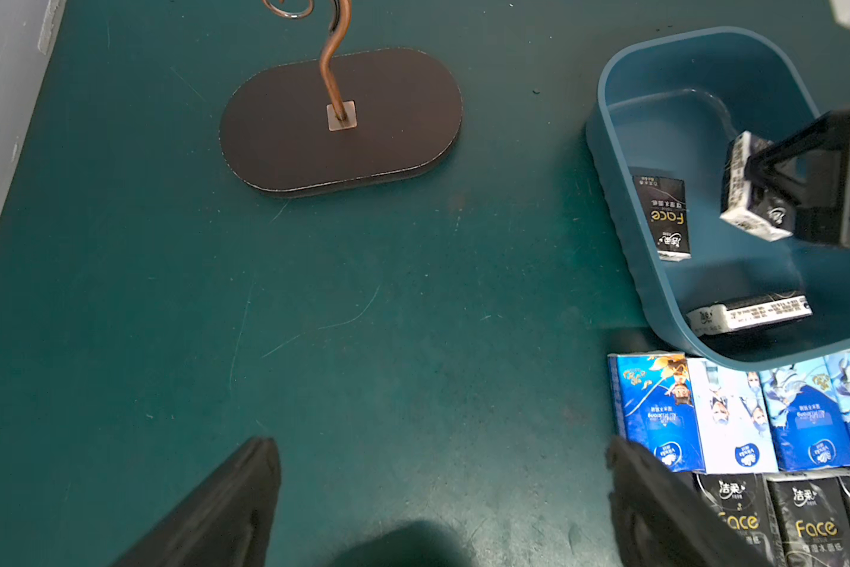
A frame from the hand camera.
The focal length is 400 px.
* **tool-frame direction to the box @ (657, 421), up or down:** down
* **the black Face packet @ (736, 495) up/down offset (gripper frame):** down by 7.2in
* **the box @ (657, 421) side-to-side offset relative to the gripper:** right by 6.0in
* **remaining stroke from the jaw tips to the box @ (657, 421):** 5.4in
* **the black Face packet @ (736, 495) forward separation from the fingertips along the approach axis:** 4.2in
